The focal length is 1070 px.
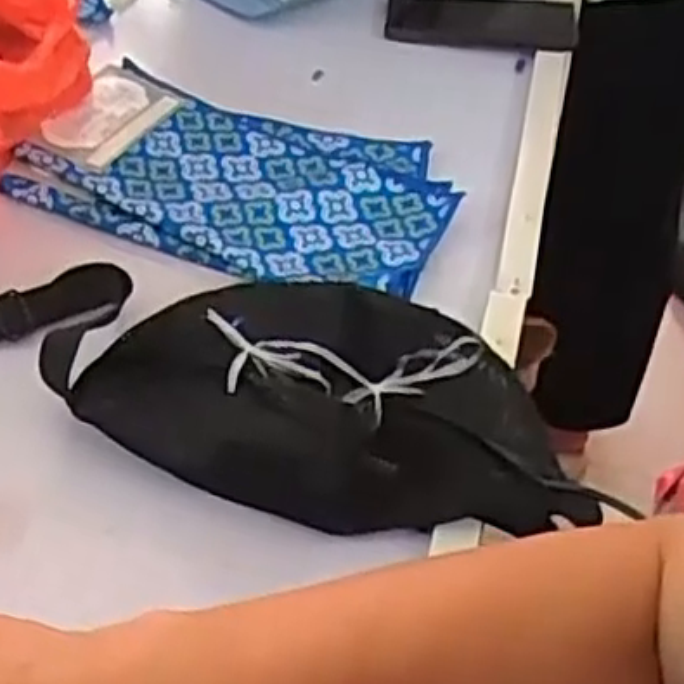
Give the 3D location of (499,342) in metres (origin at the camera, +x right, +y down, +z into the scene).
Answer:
(0.096, 0.001, 0.685)

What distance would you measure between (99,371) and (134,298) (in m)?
0.095

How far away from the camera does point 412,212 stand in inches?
30.18

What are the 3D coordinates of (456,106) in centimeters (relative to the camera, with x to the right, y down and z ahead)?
(9.6, -20.4, 95.9)

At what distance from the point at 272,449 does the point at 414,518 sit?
8.6 centimetres

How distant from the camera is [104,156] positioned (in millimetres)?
748

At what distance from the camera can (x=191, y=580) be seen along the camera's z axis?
570 mm

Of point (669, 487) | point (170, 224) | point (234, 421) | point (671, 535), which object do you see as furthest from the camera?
point (669, 487)

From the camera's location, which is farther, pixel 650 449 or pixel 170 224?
pixel 650 449

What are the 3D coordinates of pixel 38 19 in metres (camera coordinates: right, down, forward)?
(-0.223, -0.237, 0.771)

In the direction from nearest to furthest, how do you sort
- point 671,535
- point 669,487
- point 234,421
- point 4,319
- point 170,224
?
1. point 671,535
2. point 234,421
3. point 4,319
4. point 170,224
5. point 669,487

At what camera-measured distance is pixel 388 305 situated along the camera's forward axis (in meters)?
0.656

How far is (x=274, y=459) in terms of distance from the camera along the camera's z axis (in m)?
0.575

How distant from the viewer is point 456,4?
3.154 feet

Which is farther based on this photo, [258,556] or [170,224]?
[170,224]

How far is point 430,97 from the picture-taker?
0.955 m

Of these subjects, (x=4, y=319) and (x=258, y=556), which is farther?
(x=4, y=319)

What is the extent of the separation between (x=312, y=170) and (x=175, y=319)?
0.191 meters

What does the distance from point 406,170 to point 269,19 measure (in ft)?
0.726

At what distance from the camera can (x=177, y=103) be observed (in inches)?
31.52

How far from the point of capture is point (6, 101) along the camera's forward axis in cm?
69.3

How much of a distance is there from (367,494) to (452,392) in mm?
78

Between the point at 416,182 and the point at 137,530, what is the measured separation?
1.141 feet
